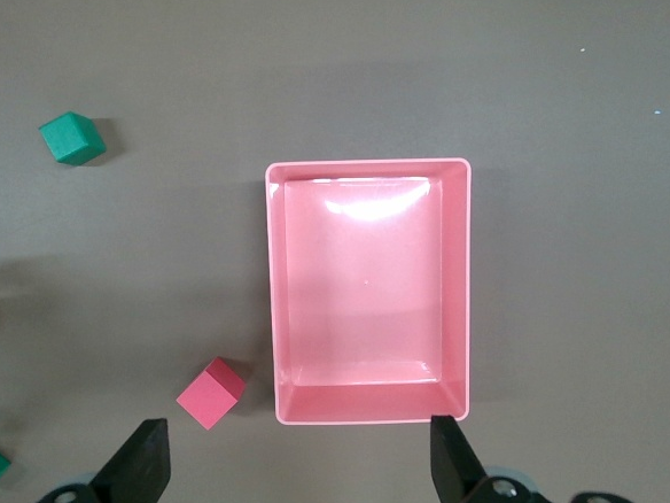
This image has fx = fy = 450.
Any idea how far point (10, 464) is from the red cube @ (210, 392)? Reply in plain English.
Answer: About 0.363 m apart.
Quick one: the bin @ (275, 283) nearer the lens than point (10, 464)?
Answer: yep
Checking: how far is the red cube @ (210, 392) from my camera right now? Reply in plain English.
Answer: Approximately 0.580 m.
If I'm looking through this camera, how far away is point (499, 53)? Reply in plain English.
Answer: About 0.599 m.
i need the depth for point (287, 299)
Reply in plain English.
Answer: About 0.627 m from the camera.
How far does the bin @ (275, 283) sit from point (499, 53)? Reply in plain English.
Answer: approx 0.425 m
